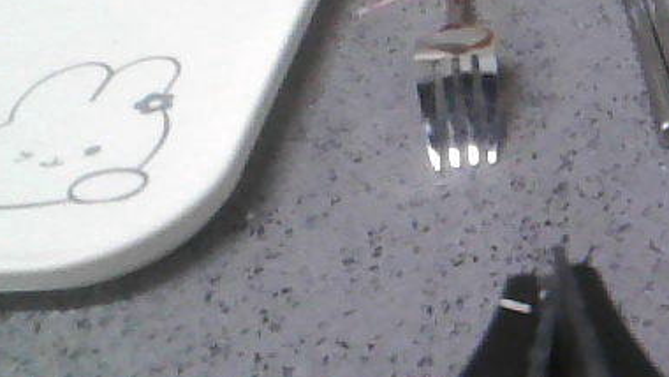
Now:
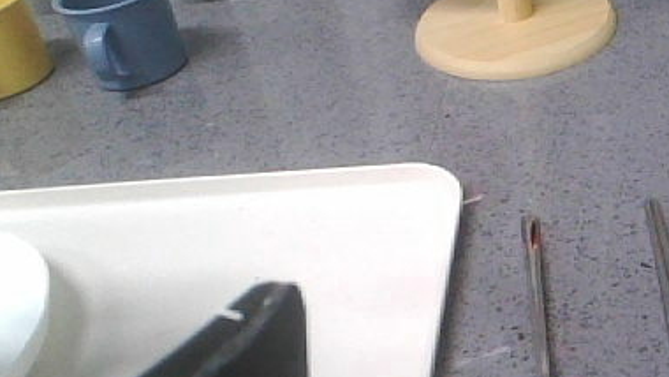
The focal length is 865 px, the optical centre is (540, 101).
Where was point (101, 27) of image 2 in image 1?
out of view
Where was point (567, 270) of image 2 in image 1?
out of view
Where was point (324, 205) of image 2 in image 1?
out of view
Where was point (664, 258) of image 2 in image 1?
out of view
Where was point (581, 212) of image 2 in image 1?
out of view
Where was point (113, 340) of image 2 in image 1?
out of view
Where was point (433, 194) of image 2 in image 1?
out of view
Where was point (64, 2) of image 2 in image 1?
out of view
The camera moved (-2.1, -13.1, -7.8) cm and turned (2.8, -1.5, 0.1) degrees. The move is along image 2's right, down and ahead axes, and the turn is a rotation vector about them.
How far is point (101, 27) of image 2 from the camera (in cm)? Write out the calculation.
Same point in image 1: out of view, so can't triangulate
Depth by eye ~ 59.4 cm
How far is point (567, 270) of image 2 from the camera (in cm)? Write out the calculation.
Same point in image 1: out of view, so can't triangulate
Depth by eye ~ 42.3 cm
